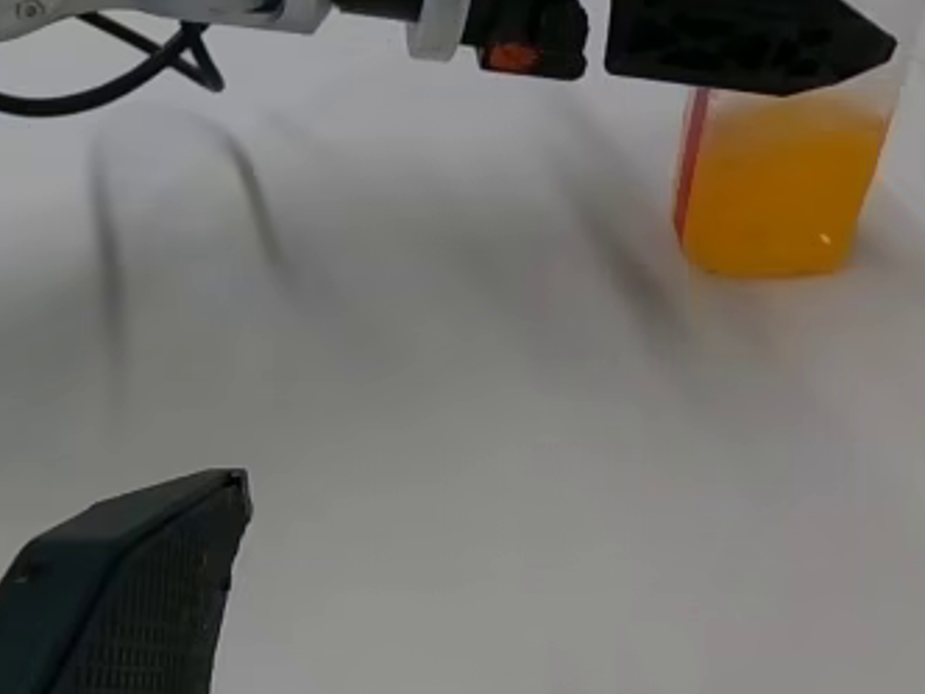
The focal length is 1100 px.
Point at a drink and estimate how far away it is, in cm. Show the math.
Position in the image: (778, 174)
Edges: (685, 168), (861, 200)
Size in pixels = √((861 − 685)² + (200 − 168)²) = 179 px
Actual size ≈ 5.6 cm
Depth = focal length × actual size / size in pixels = 1100 × 5.6 / 179 = 34.4 cm
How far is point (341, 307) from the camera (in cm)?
34.2
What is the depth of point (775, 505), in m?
0.291
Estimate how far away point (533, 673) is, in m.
0.251
